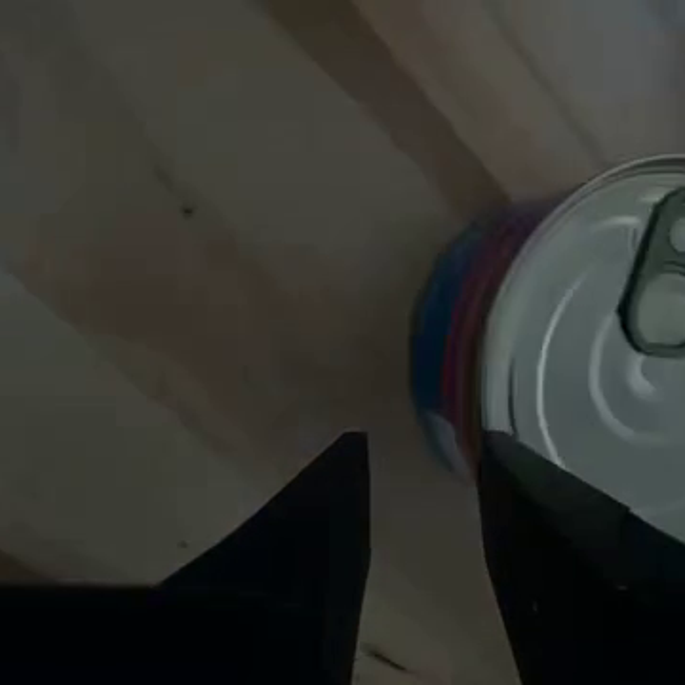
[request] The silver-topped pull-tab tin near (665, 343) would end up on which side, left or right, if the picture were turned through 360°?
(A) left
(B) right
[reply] (B)
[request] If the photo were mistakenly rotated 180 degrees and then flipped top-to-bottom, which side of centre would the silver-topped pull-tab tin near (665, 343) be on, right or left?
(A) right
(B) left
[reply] (B)
